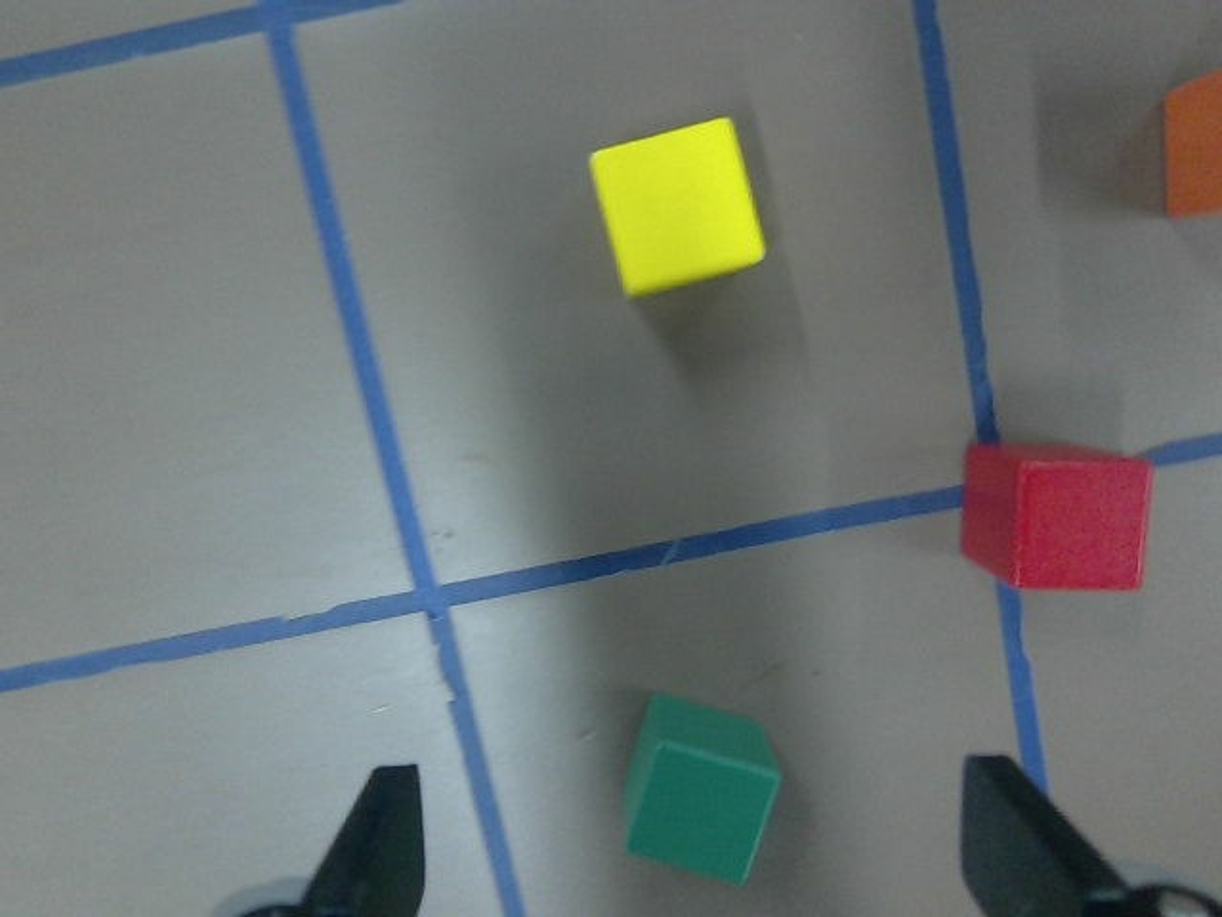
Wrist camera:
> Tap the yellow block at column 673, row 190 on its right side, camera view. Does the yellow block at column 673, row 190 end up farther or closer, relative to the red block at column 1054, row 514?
Farther.
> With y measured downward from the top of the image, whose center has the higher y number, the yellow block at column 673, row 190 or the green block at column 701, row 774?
The green block.
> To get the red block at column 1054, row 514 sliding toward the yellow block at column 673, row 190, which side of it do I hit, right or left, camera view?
Right.
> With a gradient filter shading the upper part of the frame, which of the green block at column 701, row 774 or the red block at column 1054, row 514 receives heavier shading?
The red block.
